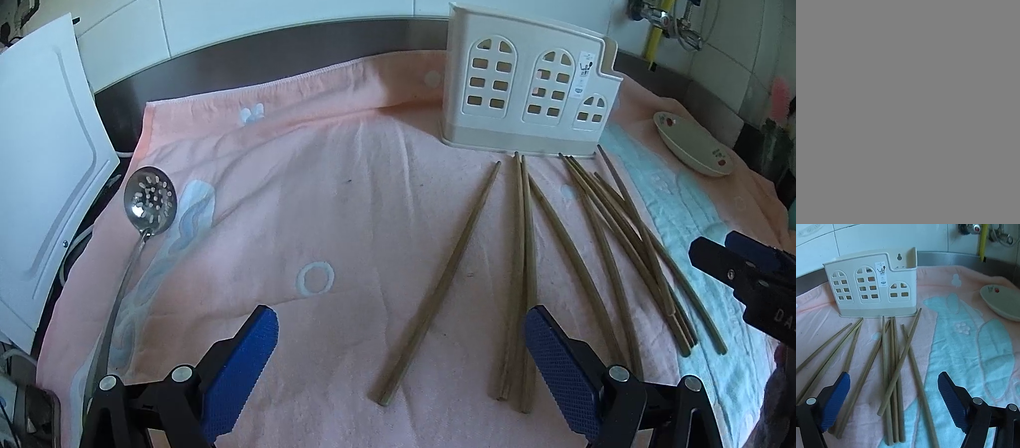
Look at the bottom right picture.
Estimate depth: the chopsticks near [894, 376].
=> Depth: 18.3 centimeters.
Between the spot at [858, 293] and the spot at [978, 354], which is nearer the lens?
=> The spot at [978, 354], I think.
What's the range from the camera to the spot at [816, 281]?
=> Roughly 33.6 centimeters.
which is deeper the spot at [979, 234] or the spot at [918, 379]
=> The spot at [979, 234] lies farther out.
Tell me the distance from the camera to the spot at [944, 344].
=> About 23.6 centimeters.
